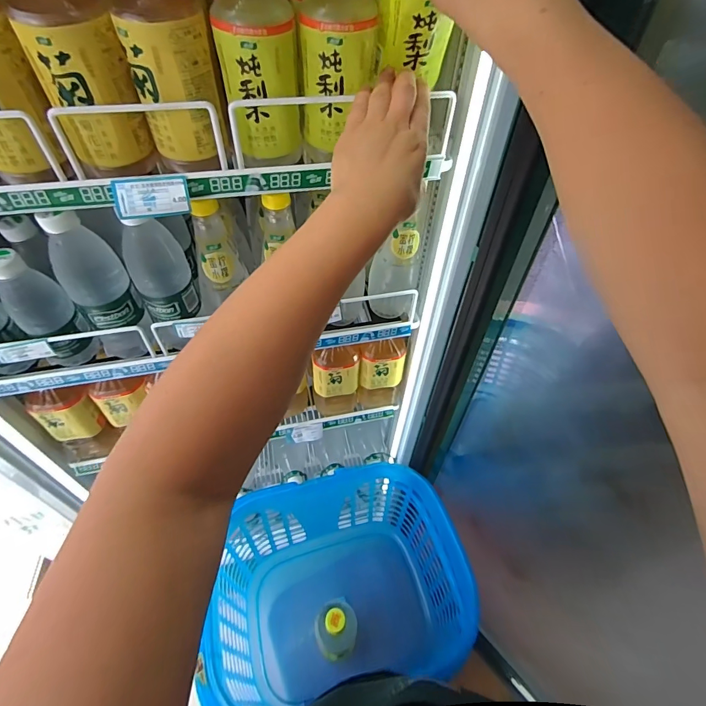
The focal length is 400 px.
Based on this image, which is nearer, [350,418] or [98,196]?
[98,196]

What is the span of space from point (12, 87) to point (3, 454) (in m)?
0.50

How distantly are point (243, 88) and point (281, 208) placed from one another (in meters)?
0.13

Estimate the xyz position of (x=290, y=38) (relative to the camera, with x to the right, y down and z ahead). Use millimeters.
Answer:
(-51, -258, 298)

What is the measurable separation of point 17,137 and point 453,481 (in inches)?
32.58

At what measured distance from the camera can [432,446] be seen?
686mm

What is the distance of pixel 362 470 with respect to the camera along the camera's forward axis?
0.76 meters

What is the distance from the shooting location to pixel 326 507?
0.83 m

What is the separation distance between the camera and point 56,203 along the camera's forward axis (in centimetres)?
34.7

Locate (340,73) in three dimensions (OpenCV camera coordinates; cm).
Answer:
(-1.1, -24.2, 31.9)

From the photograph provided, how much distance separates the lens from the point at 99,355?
1.785 ft

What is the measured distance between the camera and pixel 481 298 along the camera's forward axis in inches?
16.78

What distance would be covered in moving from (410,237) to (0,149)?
0.41 m

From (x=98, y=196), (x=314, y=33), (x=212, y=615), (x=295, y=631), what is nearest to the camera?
(x=314, y=33)

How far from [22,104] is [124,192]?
0.09 m

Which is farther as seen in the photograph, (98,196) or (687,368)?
(98,196)

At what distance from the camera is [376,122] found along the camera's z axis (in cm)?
31.0

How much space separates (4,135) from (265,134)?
210mm

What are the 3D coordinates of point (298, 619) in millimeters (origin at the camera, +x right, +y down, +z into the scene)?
(-107, 507, 827)

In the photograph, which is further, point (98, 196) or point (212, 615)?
point (212, 615)

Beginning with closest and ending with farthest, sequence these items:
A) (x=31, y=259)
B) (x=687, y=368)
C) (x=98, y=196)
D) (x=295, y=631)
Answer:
(x=687, y=368), (x=98, y=196), (x=31, y=259), (x=295, y=631)

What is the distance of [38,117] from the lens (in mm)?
303

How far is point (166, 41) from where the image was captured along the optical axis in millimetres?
273
